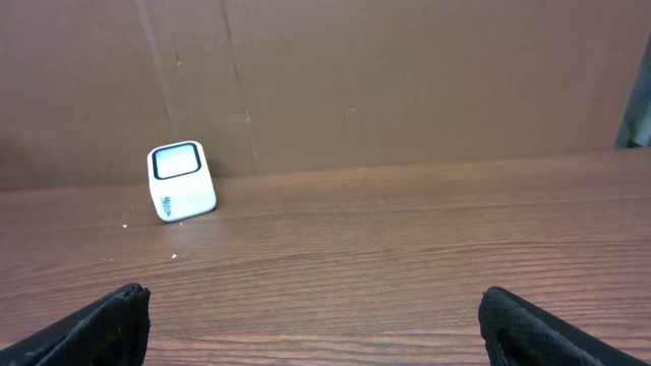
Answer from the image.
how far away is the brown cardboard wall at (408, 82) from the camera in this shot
Roughly 55.7 centimeters.
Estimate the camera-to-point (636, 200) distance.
Roughly 43.9 centimeters.
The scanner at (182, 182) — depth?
Roughly 50.0 centimeters.
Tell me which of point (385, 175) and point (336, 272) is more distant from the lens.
Point (385, 175).
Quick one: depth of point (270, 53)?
Roughly 55.0 centimeters.
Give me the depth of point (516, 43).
Roughly 51.8 centimeters.
